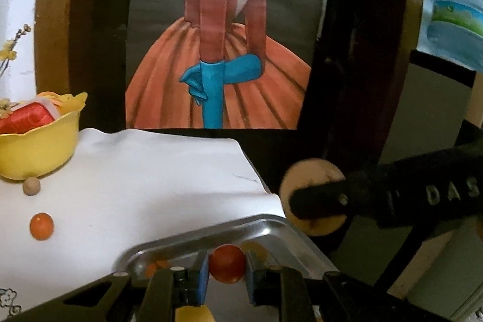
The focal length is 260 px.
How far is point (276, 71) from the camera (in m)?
0.769
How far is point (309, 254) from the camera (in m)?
0.269
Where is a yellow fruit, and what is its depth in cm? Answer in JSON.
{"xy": [197, 318], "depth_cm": 16.4}
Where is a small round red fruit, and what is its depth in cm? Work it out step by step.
Position in the image: (228, 263)
Opposite edges: (227, 244), (227, 284)
Span in the image = 284 - 244 = 40 px
True span ~ 2.2 cm
Distance from the camera = focal length * true span / span in the image = 260 * 2.2 / 40 = 14.3 cm
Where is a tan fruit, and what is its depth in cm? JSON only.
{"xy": [309, 171], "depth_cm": 15.2}
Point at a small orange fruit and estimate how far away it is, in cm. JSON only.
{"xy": [41, 226], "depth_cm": 24.3}
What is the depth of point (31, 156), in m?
0.297
